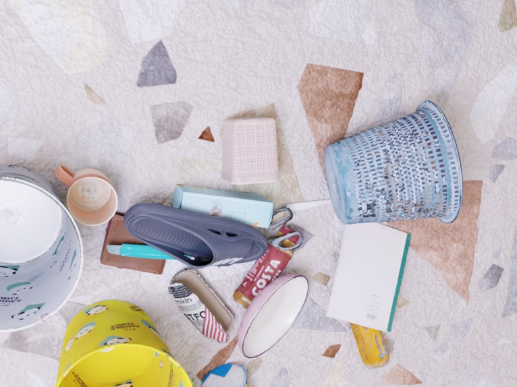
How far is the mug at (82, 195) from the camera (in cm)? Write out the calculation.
Edge pixels: (58, 166), (107, 222)
Real size ~ 12.7 cm
Size in the image = sqrt((107 - 58)**2 + (222 - 166)**2) = 74 px
Focal length ~ 620 px
Depth = focal length * real size / size in the image = 620 * 12.7 / 74 = 106.4 cm
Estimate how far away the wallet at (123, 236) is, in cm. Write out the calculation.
Edge pixels: (101, 249), (165, 262)
Real size ~ 12.0 cm
Size in the image = sqrt((165 - 101)**2 + (262 - 249)**2) = 65 px
Depth = focal length * real size / size in the image = 620 * 12.0 / 65 = 114.5 cm
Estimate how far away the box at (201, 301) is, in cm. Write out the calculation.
Edge pixels: (174, 275), (228, 340)
Real size ~ 16.3 cm
Size in the image = sqrt((228 - 174)**2 + (340 - 275)**2) = 85 px
Depth = focal length * real size / size in the image = 620 * 16.3 / 85 = 118.9 cm
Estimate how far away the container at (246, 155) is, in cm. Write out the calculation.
Edge pixels: (250, 117), (250, 184)
Real size ~ 11.9 cm
Size in the image = 184 - 117 = 67 px
Depth = focal length * real size / size in the image = 620 * 11.9 / 67 = 110.1 cm
